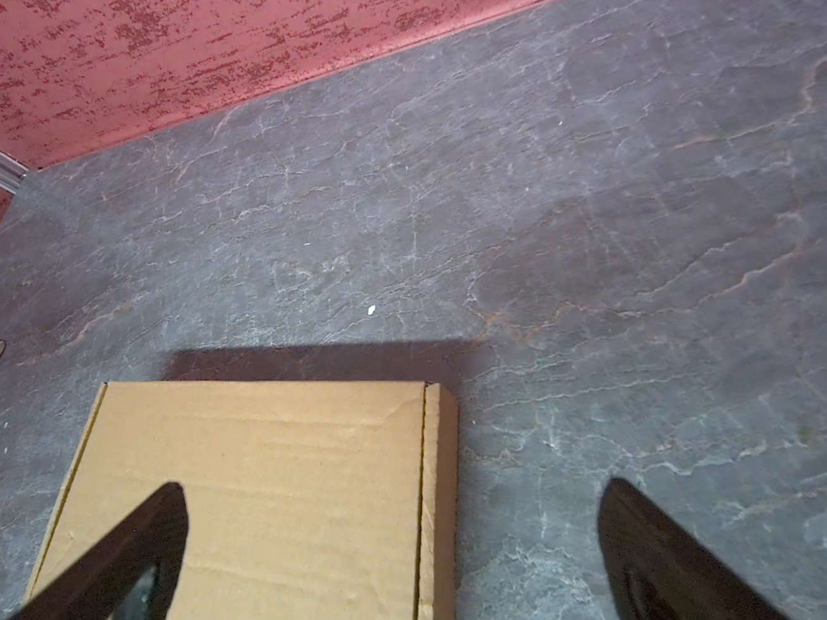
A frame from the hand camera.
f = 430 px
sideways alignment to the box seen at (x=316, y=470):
3.8cm to the left
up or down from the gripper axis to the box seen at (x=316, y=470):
down
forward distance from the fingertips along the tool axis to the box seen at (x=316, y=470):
10.7cm
